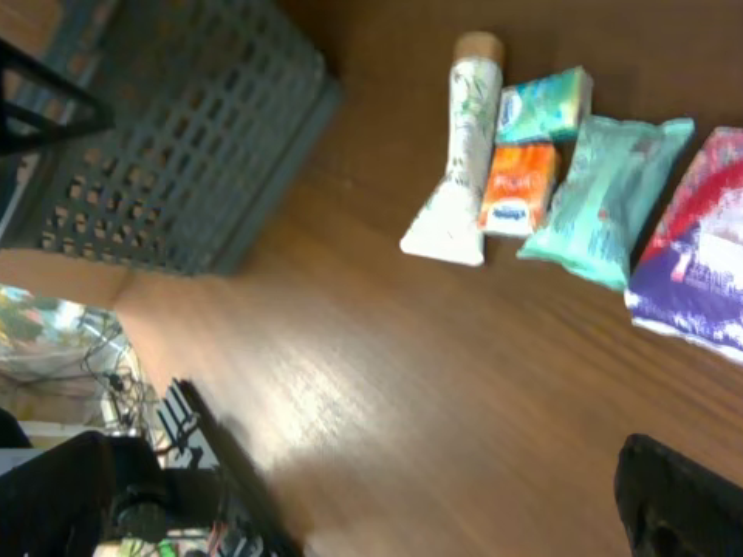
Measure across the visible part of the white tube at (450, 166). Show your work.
Physical size: about 21.4 cm
Opposite edges: (441, 259), (463, 36)
Size in pixels = sqrt((463 - 441)^2 + (259 - 36)^2) = 224 px
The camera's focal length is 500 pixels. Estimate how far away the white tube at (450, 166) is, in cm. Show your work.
Distance from the camera = focal length * physical size / size in pixels = 500 * 21.4 / 224 = 47.8 cm
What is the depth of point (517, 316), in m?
0.409
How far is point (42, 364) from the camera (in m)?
2.355
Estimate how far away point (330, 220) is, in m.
0.603
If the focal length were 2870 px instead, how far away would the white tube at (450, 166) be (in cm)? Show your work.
Distance from the camera = focal length * physical size / size in pixels = 2870 * 21.4 / 224 = 274.2 cm
